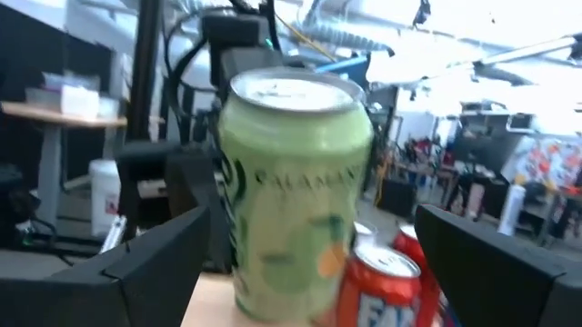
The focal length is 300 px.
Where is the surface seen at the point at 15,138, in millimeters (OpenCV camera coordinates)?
(-2210, -220, 2354)

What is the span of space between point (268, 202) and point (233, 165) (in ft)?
0.075

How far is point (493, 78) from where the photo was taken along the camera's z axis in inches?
175.24

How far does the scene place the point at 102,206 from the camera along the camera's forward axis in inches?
87.90

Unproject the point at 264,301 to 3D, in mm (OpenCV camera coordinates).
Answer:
(-13, 71, 154)

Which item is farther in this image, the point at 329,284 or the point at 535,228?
the point at 535,228

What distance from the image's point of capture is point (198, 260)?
0.313 feet

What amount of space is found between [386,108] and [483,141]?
1.538 metres

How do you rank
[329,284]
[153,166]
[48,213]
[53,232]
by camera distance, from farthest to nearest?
[48,213], [53,232], [153,166], [329,284]

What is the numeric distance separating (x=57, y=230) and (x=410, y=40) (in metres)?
4.867

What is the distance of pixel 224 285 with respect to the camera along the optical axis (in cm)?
37.6

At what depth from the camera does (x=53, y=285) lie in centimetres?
4.5

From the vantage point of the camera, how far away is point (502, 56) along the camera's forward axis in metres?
3.765

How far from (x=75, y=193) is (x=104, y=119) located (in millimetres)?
1271

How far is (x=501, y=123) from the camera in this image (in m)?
4.400

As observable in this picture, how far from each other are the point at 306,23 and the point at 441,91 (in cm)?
240.5

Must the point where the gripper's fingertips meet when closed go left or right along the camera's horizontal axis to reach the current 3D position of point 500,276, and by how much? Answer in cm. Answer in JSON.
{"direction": "right", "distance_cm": 4.0}

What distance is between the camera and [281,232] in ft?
0.441

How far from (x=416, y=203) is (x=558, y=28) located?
2758mm

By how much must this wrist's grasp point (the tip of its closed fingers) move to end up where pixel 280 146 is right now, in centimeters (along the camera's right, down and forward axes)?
(-1.4, -2.6, 1.0)

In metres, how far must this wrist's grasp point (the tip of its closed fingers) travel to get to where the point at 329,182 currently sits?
0.022

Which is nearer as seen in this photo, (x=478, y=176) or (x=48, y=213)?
(x=48, y=213)

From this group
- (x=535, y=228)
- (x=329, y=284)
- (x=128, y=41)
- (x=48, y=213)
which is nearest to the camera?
(x=329, y=284)

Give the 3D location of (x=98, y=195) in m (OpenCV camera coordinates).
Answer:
(-1.452, 0.230, 2.221)

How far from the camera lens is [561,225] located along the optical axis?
374.3 cm

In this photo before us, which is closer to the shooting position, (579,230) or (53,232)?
(53,232)

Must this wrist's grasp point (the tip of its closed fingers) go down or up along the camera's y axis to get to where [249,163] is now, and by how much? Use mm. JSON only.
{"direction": "up", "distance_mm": 19}
